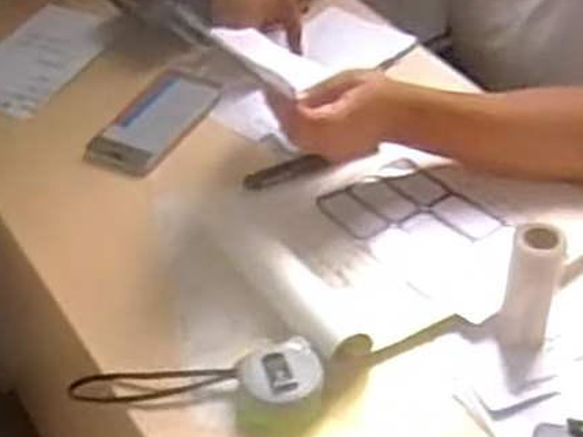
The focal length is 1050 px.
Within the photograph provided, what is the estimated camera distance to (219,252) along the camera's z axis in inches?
34.18

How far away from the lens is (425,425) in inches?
30.59

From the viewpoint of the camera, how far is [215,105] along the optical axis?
1061 millimetres

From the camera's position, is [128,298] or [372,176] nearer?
[128,298]

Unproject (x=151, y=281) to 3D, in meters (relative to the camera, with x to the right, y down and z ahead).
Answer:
(-0.121, 0.054, 0.903)

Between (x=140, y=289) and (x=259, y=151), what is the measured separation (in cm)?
20.4

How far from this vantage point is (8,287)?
1483mm

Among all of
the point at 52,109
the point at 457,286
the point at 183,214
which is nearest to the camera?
the point at 457,286

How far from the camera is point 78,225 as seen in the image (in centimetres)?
94.2

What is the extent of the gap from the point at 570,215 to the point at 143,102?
16.84 inches

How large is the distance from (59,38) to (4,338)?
0.544m

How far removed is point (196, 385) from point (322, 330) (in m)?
0.108

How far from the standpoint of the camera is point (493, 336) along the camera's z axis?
32.74 inches

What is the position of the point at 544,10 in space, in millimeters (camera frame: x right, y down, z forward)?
(264, -218, 1166)

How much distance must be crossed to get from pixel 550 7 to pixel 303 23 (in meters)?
0.259

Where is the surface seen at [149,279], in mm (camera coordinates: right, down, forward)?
(-123, 53, 902)

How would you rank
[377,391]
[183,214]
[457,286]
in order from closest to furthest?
[377,391], [457,286], [183,214]

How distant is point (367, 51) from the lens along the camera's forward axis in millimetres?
1148

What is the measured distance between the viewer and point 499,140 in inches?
36.54

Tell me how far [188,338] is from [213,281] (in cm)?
5.2

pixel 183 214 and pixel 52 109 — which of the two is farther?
pixel 52 109

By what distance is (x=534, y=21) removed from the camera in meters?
1.175

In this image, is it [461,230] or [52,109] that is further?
[52,109]
